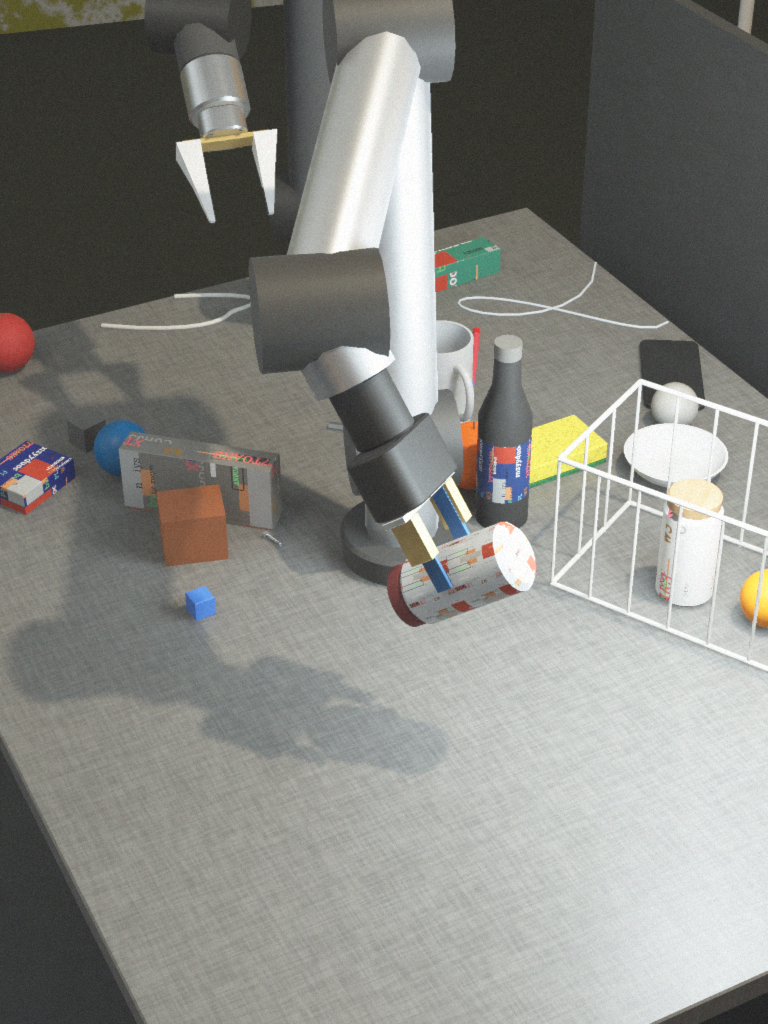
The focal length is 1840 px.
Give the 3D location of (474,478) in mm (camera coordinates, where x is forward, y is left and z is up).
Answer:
(2099, -103, 38)

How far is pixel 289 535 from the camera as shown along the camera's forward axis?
2070mm

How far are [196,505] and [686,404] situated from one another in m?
0.61

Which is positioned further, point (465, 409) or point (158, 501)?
point (465, 409)

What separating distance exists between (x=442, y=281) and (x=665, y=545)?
70.6cm

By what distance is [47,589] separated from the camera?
6.542ft

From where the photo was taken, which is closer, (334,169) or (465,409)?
(334,169)

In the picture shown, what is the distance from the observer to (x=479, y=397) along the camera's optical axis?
2297 millimetres

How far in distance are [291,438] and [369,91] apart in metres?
0.62

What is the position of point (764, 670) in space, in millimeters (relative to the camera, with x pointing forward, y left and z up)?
(1877, -388, -162)

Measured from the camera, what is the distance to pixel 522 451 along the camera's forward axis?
6.611 feet

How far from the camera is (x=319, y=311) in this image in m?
1.58

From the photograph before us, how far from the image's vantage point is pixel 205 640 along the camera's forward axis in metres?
1.92

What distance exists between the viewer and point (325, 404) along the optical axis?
2.29 m

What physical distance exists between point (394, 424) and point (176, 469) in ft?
1.62

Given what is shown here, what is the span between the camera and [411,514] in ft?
5.33

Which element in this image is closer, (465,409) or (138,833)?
(138,833)
